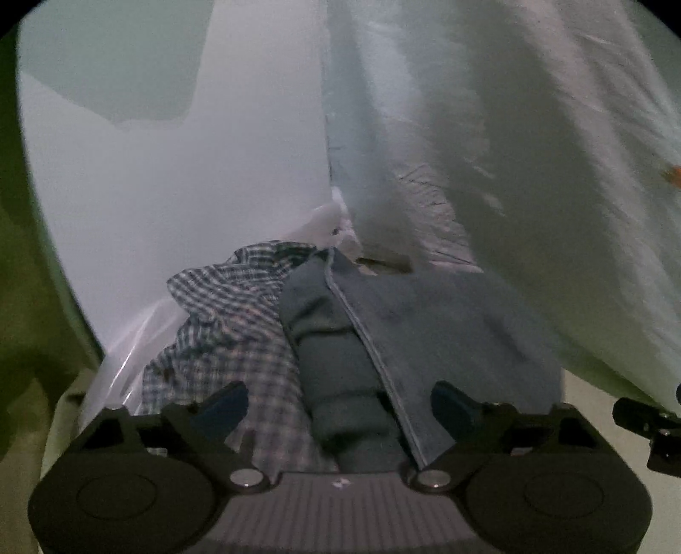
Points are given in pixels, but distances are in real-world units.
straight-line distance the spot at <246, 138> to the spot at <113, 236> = 18.0 cm
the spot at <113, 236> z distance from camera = 22.6 cm
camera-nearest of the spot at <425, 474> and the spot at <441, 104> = the spot at <425, 474>
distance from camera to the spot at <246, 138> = 30.7 cm
